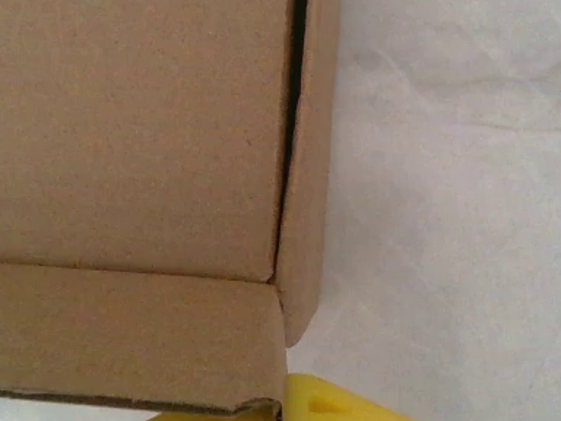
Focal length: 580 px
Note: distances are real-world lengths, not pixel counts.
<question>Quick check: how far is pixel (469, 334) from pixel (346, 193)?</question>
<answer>5.2 centimeters</answer>
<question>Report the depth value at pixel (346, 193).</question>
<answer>16.8 centimeters</answer>
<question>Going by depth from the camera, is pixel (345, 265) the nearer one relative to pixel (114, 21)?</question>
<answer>no</answer>
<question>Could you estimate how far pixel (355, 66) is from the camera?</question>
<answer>16.8 centimeters</answer>
